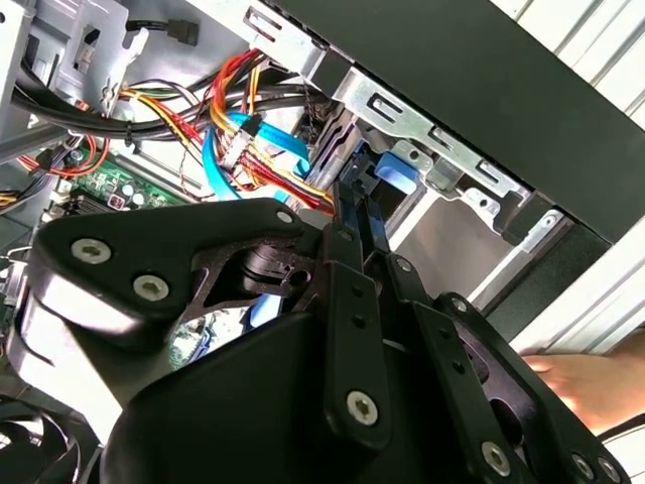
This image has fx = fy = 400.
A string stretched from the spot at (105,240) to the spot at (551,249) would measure 15.4 centimetres.
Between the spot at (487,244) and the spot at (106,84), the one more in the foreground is the spot at (487,244).
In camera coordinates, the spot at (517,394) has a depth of 9.6 centimetres.
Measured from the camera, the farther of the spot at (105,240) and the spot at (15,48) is the spot at (15,48).
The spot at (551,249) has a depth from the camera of 15.5 centimetres.
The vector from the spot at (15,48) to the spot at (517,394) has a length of 18.4 centimetres.
